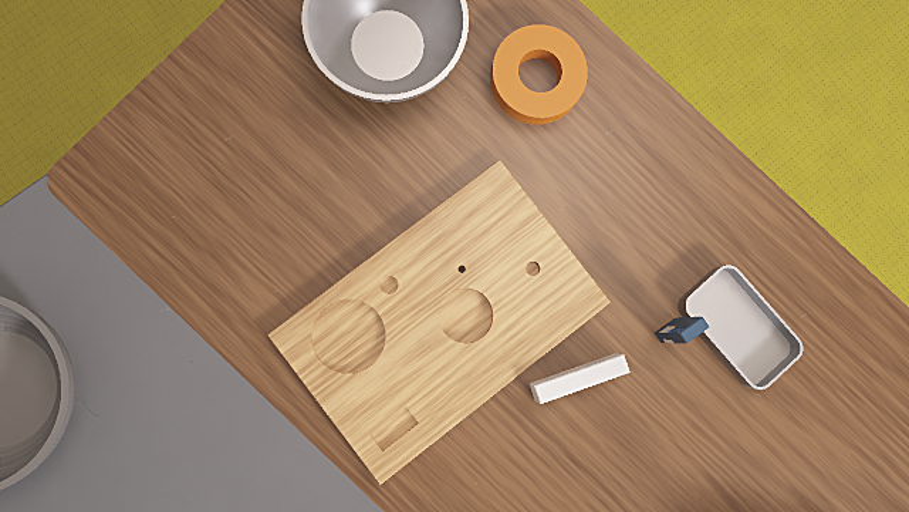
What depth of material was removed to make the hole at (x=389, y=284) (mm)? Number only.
5

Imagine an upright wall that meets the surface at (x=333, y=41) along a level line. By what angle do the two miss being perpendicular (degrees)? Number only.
54

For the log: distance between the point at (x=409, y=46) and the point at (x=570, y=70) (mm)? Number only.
118

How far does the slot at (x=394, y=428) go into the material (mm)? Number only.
4

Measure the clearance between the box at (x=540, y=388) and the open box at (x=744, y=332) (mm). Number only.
56

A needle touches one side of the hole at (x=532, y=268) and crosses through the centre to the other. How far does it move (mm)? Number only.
10

